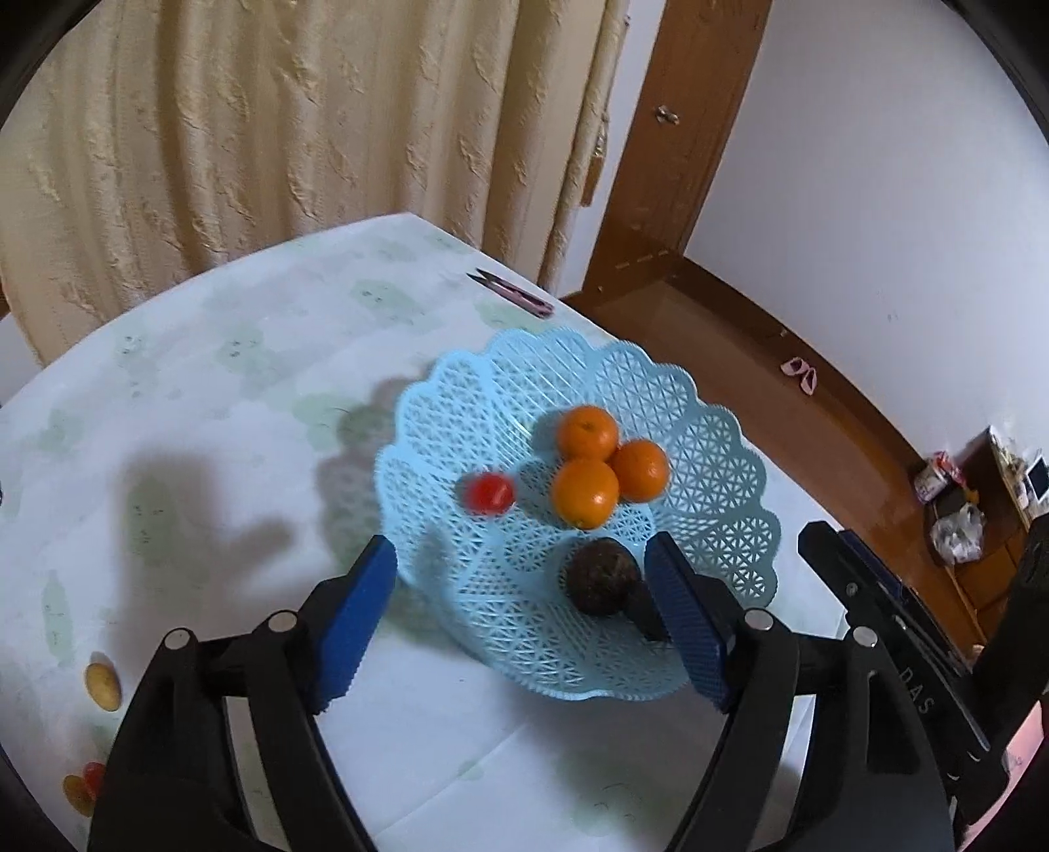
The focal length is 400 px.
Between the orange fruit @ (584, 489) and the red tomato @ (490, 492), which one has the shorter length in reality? red tomato
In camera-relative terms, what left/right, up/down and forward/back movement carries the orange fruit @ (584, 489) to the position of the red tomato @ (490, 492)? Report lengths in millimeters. 49 to the left, 1 down and 2 forward
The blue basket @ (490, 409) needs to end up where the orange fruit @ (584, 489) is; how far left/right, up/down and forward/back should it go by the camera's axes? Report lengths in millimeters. 52 to the right, 43 down and 38 back
